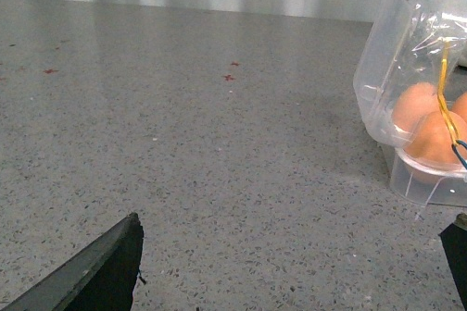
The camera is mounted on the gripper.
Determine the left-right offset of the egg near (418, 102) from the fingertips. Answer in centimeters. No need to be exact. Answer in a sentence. Compared with the fingertips, the egg near (418, 102) sits off to the side by 9 cm right.
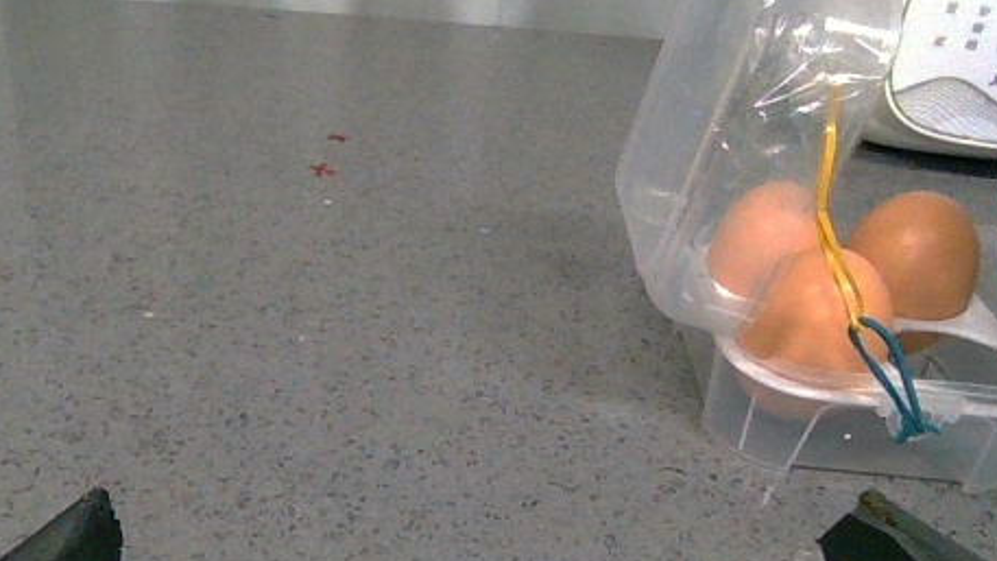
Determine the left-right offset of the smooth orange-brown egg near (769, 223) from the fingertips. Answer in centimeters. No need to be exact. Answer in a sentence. Compared with the fingertips, the smooth orange-brown egg near (769, 223) sits off to the side by 9 cm right.
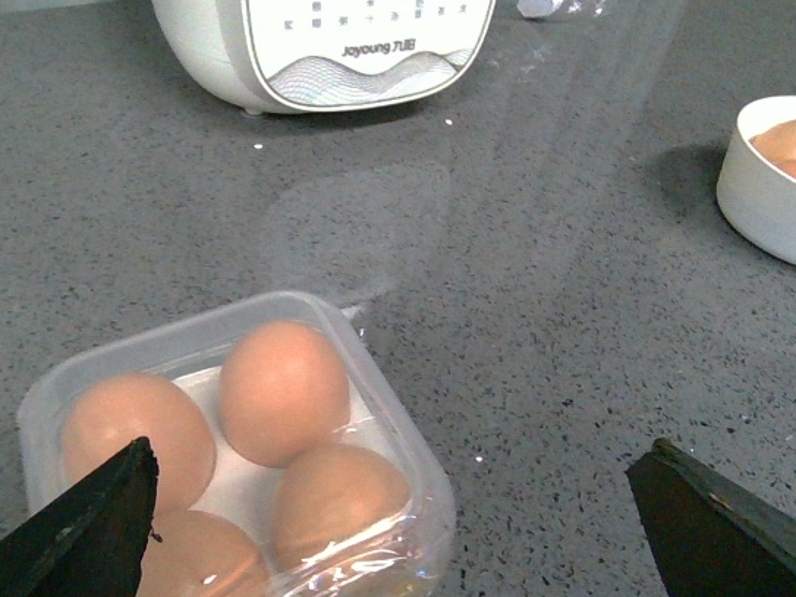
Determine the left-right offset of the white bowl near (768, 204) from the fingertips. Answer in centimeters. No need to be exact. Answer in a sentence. Compared with the fingertips, the white bowl near (768, 204) sits off to the side by 21 cm right.
